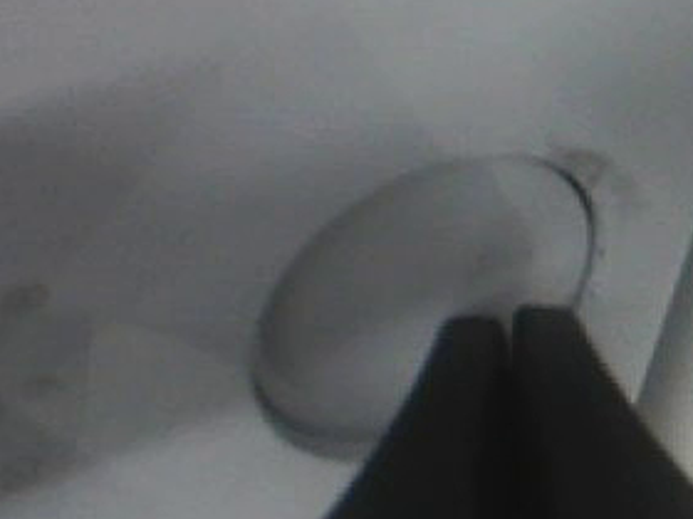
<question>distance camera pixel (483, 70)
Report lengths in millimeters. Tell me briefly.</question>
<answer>Pixel (483, 70) sits 97 millimetres from the camera.</answer>
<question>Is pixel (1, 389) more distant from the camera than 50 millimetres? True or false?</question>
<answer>True.</answer>
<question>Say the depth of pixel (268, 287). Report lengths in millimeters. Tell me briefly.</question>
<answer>In camera coordinates, pixel (268, 287) has a depth of 102 millimetres.</answer>
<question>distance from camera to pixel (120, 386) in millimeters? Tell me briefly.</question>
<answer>Pixel (120, 386) is at a depth of 102 millimetres.</answer>
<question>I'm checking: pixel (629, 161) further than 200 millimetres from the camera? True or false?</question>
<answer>False.</answer>
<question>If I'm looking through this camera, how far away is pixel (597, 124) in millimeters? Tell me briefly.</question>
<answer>Pixel (597, 124) is at a depth of 106 millimetres.</answer>
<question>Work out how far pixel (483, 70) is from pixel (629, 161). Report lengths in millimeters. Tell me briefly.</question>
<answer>The distance separating pixel (483, 70) and pixel (629, 161) is roughly 21 millimetres.</answer>
